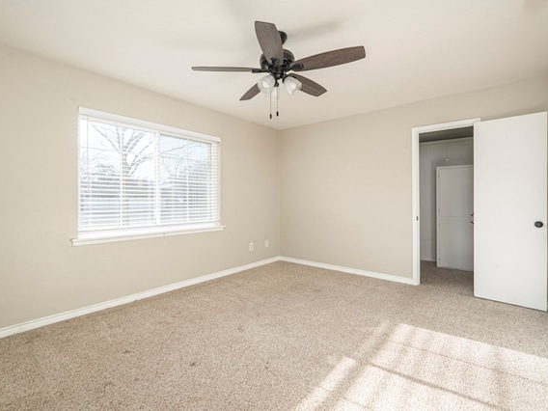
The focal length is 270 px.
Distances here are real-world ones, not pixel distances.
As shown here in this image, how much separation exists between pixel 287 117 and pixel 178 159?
1895 mm

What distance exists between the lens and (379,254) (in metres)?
4.17

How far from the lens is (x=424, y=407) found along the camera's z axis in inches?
61.8

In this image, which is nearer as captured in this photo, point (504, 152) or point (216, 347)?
point (216, 347)

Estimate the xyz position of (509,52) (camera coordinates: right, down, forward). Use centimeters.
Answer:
(219, -142, 255)

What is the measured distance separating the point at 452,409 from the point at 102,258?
3.27 m

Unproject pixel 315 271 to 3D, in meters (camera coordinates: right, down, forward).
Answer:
(0.70, 1.10, 4.55)

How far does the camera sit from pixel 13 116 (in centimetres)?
244

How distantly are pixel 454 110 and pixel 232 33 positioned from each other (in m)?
2.99

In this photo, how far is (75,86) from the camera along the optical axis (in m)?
2.78

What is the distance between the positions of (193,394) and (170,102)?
10.7 feet

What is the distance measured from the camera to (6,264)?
240cm

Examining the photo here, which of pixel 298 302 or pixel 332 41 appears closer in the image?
pixel 332 41

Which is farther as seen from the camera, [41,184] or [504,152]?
[504,152]

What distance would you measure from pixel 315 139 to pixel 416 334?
3378 millimetres

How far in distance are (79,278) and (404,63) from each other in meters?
3.95

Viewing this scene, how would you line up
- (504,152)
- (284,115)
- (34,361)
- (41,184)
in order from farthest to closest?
(284,115), (504,152), (41,184), (34,361)

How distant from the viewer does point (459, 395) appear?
1.67 metres

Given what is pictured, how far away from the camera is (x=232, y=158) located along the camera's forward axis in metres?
4.44

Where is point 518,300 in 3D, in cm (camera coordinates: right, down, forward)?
(270, 105, 305)

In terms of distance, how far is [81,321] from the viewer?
2.67 metres

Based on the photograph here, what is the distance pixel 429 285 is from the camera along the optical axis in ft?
12.6

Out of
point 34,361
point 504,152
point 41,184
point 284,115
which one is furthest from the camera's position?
point 284,115
